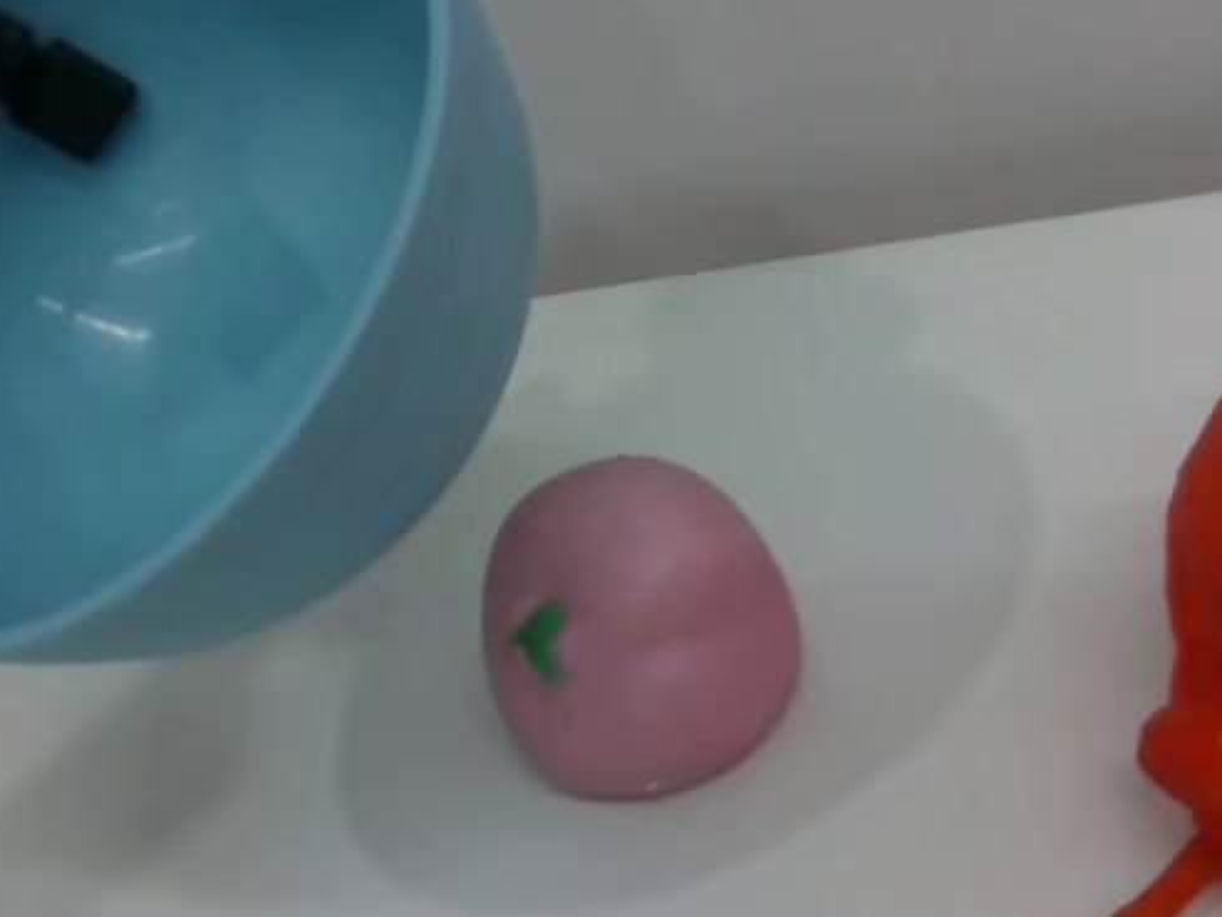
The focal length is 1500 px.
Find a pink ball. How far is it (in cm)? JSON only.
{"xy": [640, 625], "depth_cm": 26.5}
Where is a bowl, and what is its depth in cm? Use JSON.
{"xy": [164, 246], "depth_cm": 33.2}
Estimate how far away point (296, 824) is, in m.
0.319
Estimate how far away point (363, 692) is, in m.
0.347
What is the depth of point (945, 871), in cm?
23.8
